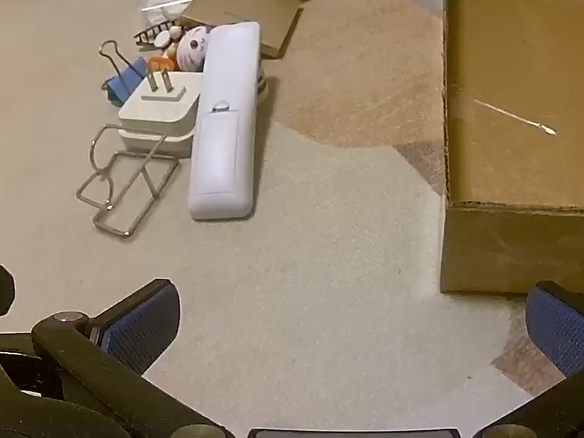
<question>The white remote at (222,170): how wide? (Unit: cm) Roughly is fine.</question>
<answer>About 4 cm.</answer>
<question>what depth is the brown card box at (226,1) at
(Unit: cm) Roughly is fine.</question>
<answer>I'd estimate 43 cm.</answer>
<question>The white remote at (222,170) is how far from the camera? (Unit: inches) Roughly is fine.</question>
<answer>The depth is 12 in.</answer>
